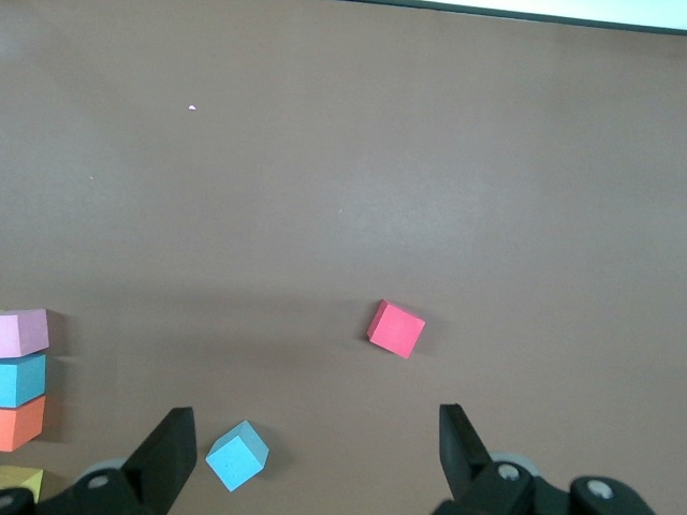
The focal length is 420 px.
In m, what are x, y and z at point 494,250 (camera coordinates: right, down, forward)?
(0.229, -0.013, 0.640)

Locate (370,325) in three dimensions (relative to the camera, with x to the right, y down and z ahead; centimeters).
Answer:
(3.8, 10.2, 63.8)

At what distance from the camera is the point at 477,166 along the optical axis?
2.087 feet

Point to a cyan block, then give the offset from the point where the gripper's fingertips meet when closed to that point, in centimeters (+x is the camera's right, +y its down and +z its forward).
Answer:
(236, 455), offset (-14.3, 21.7, 41.9)

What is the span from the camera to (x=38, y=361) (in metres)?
0.614

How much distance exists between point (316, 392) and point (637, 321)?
1.693 ft

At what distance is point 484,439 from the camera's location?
0.650 m

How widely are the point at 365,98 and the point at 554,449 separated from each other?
24.56 inches

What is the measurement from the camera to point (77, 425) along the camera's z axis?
64.0cm

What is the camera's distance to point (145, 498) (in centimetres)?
11.2

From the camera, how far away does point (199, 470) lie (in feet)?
2.114

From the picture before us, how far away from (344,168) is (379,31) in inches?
8.49

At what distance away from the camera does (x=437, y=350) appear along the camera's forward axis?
644 mm

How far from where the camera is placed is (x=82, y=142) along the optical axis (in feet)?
2.055

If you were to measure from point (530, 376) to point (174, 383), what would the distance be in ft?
1.822
